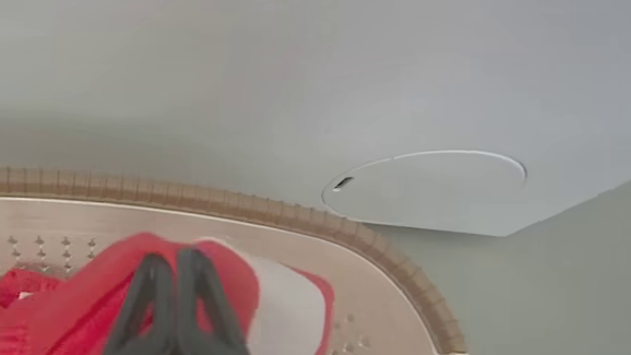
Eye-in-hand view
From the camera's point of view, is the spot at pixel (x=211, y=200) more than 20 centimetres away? yes
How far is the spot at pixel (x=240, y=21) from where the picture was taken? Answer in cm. 21.3 centimetres
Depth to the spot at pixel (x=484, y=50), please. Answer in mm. 241 millimetres
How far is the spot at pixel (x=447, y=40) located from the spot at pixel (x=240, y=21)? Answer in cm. 8.2 centimetres
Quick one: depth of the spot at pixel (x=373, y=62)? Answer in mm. 242 millimetres
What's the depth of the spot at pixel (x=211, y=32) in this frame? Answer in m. 0.216 metres
